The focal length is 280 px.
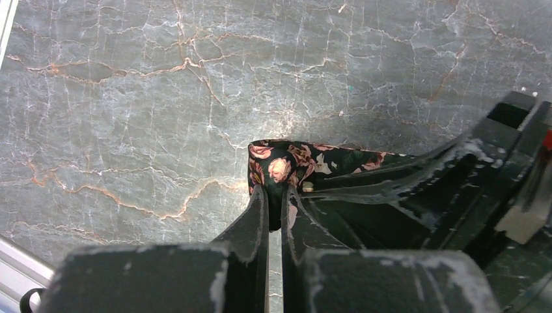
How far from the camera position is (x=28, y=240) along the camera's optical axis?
260 millimetres

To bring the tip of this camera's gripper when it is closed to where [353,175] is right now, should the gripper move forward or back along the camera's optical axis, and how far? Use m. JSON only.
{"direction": "forward", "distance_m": 0.031}

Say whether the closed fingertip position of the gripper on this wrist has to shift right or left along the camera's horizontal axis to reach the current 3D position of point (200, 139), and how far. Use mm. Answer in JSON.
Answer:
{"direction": "left", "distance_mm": 61}

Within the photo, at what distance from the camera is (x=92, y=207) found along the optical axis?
0.801 ft

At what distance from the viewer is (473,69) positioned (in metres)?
0.18

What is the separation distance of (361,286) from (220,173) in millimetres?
197

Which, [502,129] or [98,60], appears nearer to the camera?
[502,129]

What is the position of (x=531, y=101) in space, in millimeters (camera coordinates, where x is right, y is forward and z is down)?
(97, 108, -22)

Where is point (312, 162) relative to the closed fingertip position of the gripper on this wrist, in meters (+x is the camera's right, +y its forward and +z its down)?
(0.022, 0.024, -0.015)

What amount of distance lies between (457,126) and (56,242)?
34.4 centimetres

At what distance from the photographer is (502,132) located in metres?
0.08

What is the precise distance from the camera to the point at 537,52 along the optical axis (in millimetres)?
176

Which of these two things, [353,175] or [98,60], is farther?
[98,60]

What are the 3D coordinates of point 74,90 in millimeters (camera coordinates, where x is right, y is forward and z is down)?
(-175, 237, -57)

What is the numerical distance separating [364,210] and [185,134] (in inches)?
5.91

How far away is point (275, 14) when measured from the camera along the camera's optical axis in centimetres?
20.3

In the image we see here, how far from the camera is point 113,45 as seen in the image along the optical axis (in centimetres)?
22.7

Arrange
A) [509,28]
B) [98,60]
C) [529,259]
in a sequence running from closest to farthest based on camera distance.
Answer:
[529,259], [509,28], [98,60]

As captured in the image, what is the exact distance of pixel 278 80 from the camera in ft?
0.68

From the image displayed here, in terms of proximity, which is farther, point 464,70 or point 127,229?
point 127,229

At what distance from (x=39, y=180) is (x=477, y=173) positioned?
1.064 ft

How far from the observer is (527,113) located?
102 mm

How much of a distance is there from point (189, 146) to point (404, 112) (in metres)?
0.16

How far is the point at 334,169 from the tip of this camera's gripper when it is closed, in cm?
5.8

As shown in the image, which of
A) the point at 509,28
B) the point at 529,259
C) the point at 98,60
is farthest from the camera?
the point at 98,60

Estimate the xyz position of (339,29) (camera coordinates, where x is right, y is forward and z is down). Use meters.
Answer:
(0.041, 0.196, -0.089)

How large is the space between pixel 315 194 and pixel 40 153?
0.25 meters
